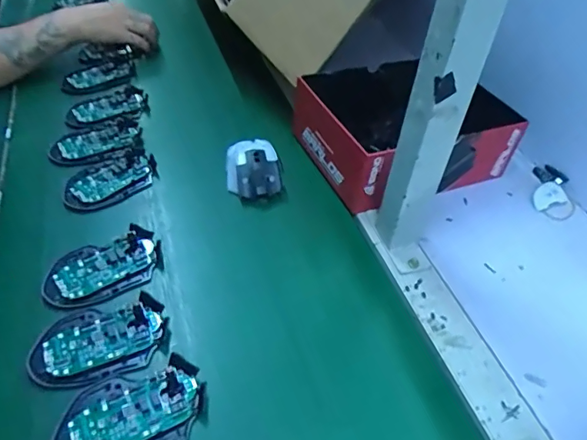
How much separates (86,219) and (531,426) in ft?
1.659

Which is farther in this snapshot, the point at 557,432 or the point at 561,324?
the point at 561,324

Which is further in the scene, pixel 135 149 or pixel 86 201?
pixel 135 149

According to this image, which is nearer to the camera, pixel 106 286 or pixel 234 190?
pixel 106 286

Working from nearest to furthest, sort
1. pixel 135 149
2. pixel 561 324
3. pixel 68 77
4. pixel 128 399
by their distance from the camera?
1. pixel 128 399
2. pixel 561 324
3. pixel 135 149
4. pixel 68 77

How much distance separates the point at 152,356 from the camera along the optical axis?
0.422 m

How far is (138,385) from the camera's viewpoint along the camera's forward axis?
1.289 feet

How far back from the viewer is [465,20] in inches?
13.74

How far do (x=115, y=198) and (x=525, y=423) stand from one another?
0.492 m

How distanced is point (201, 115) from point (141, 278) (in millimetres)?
329

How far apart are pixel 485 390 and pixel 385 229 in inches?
7.36

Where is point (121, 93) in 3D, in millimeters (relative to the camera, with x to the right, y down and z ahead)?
(-273, -201, 738)

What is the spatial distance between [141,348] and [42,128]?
41.8 centimetres

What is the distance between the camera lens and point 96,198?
56.2 centimetres

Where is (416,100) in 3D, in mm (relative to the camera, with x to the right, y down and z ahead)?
(110, -108, 422)

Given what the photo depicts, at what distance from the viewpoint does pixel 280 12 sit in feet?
2.565

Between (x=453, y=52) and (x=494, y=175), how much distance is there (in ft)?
1.036

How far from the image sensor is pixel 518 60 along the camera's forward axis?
561 mm

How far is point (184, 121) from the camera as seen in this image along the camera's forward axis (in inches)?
28.40

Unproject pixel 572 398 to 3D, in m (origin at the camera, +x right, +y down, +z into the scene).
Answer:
(0.250, 0.160, 0.424)

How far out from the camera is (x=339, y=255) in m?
0.684

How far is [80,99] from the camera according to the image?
744mm

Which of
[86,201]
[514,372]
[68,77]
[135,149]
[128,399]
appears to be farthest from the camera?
[68,77]
